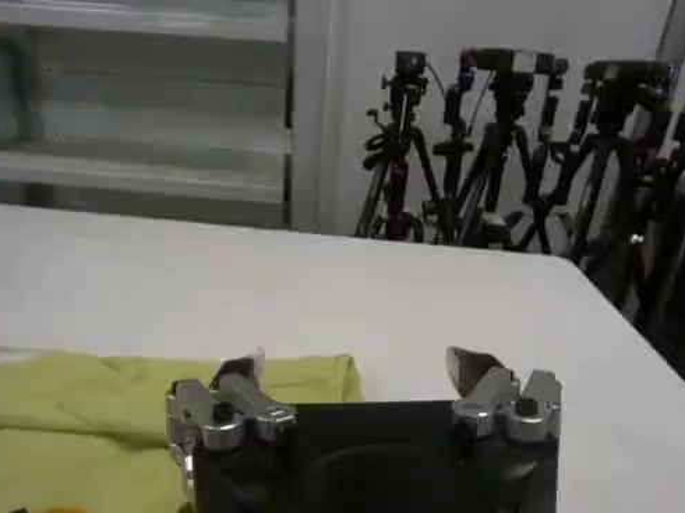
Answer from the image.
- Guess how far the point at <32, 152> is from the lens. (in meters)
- about 1.328 meters
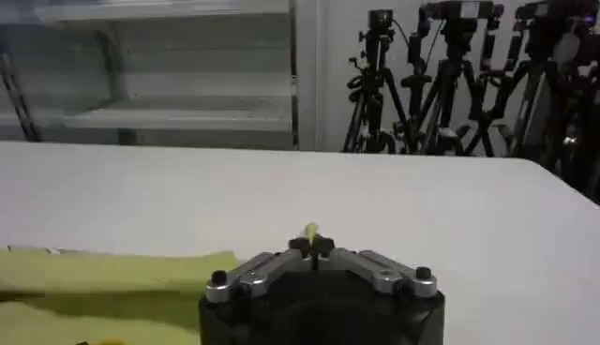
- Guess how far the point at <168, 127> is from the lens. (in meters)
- about 1.103 meters
